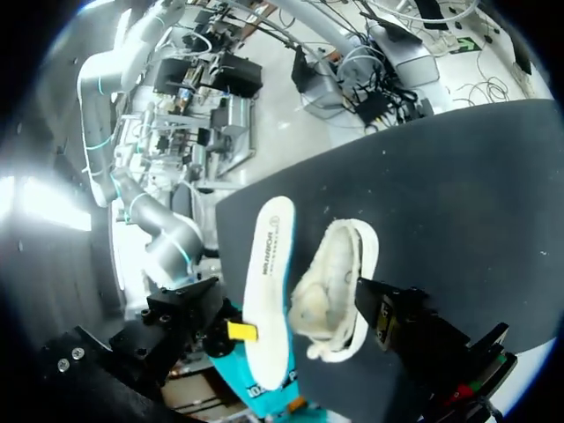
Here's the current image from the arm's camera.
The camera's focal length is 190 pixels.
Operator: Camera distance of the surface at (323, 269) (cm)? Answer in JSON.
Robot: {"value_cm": 25.2}
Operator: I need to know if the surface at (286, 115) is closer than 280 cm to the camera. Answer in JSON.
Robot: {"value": true}
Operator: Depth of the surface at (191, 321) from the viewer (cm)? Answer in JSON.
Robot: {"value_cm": 6.6}
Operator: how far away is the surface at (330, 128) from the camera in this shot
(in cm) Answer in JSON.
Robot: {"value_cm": 107.5}
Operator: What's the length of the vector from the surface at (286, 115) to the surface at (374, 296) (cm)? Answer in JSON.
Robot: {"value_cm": 169.2}
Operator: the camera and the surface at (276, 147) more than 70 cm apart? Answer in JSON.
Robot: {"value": true}
